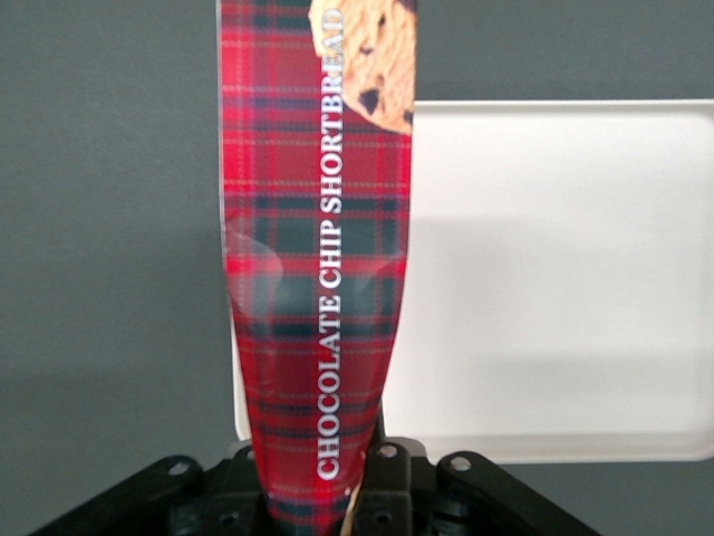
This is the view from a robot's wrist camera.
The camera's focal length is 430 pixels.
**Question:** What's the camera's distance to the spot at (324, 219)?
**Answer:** approximately 7.7 centimeters

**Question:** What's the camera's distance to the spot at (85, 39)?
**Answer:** approximately 31.7 centimeters

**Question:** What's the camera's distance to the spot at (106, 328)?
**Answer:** approximately 33.5 centimeters

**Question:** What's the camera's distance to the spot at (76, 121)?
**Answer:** approximately 32.2 centimeters

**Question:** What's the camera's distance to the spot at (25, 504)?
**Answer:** approximately 34.7 centimeters

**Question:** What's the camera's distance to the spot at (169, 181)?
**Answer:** approximately 32.7 centimeters

